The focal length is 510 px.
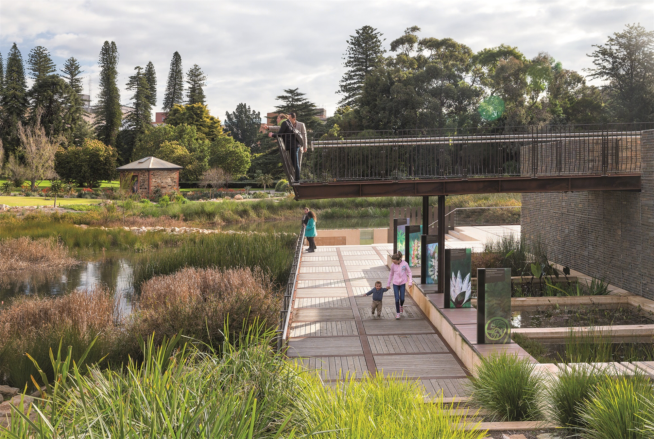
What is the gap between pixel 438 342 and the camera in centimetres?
894

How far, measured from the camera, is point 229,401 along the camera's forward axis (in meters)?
3.47

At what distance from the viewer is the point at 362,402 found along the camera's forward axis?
4.16 m

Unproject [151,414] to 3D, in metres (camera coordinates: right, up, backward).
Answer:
(-1.17, -1.31, -3.42)

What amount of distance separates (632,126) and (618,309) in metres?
31.7

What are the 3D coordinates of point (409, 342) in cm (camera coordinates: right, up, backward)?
(144, -215, -894)

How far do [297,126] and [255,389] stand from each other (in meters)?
7.43

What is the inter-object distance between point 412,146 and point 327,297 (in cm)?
403

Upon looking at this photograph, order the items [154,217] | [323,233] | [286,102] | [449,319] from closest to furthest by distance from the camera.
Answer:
[449,319], [323,233], [154,217], [286,102]

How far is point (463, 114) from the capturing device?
141 feet

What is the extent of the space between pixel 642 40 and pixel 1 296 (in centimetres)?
4801

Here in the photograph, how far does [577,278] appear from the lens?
1271 cm

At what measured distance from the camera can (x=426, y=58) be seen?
48000mm

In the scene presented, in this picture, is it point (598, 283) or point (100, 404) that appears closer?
point (100, 404)

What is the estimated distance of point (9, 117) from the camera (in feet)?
182

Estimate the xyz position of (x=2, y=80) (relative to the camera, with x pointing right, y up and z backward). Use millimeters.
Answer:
(-36178, 15421, -57000)

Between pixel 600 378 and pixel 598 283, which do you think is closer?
pixel 600 378

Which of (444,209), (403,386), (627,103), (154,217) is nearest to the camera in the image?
(403,386)

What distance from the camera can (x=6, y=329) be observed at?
32.3ft

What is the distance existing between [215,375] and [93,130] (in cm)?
6753

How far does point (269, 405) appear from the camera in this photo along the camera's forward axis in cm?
430

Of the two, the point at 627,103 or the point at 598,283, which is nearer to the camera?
the point at 598,283

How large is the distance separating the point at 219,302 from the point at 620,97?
144 feet
